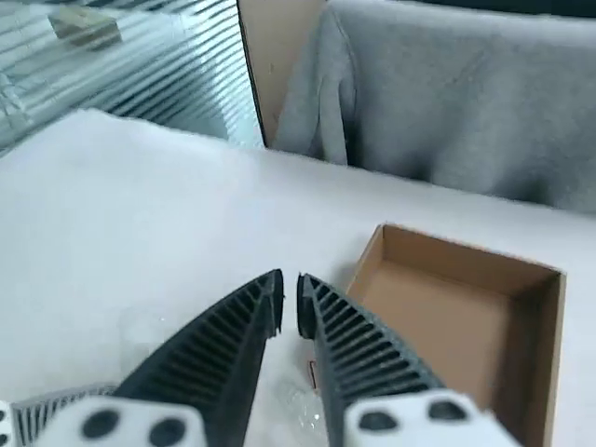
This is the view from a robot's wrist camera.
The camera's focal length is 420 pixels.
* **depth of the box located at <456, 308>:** 44.5 centimetres
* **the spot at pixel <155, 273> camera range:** 48.7 centimetres
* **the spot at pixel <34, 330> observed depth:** 44.3 centimetres
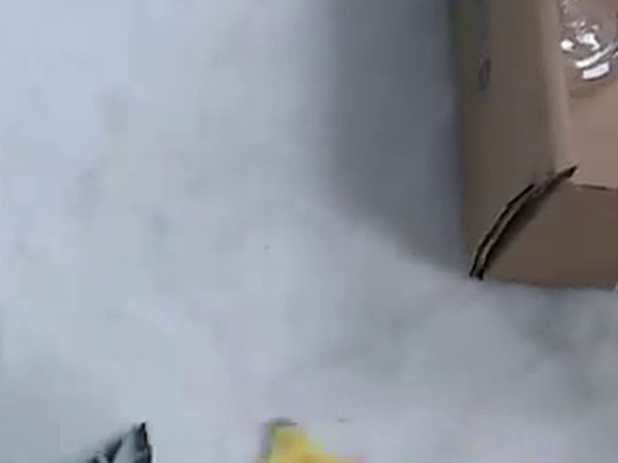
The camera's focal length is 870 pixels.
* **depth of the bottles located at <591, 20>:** 22.4 centimetres
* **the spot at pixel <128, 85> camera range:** 19.9 centimetres
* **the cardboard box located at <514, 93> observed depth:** 17.7 centimetres
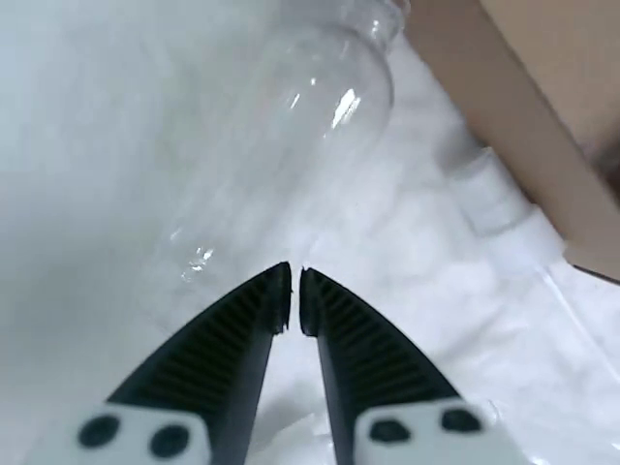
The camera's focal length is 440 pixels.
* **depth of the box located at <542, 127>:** 11.7 centimetres
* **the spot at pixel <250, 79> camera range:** 14.9 centimetres
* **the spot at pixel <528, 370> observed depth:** 18.4 centimetres
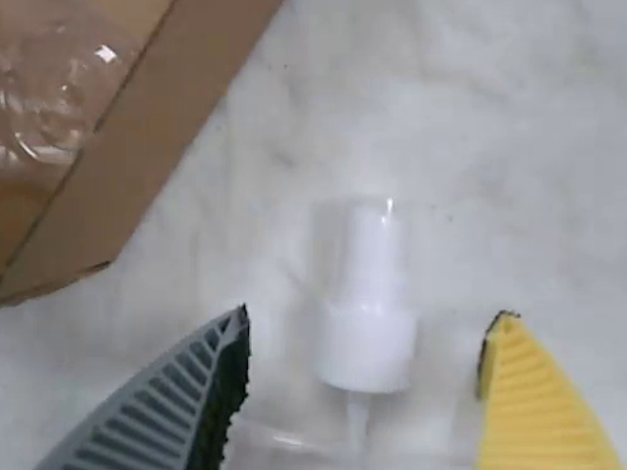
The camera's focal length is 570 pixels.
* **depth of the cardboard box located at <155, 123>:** 11.7 centimetres
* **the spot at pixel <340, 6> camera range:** 13.8 centimetres
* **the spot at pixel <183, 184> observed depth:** 14.6 centimetres
